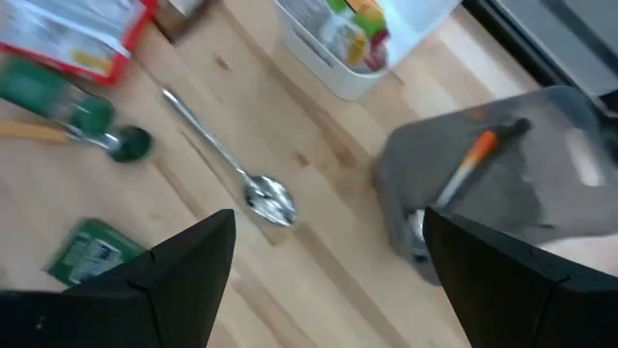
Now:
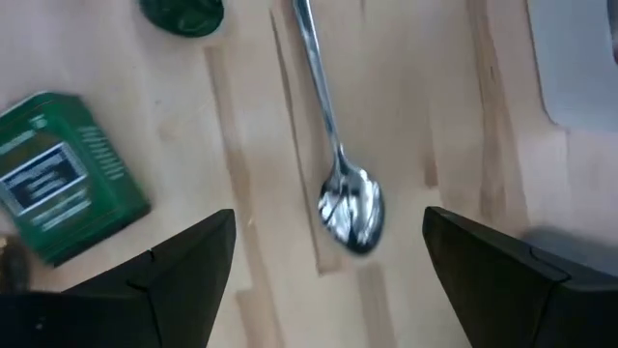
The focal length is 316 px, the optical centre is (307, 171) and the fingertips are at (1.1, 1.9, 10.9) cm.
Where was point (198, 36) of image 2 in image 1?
[144, 154]
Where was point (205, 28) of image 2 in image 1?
[144, 148]
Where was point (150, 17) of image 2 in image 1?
[117, 159]
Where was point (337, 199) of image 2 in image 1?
[262, 202]
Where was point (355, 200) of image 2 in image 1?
[275, 200]
